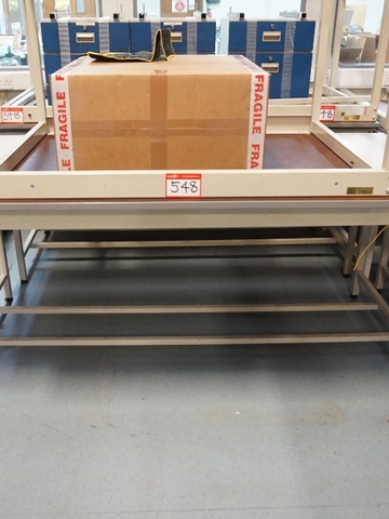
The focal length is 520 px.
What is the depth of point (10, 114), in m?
2.523
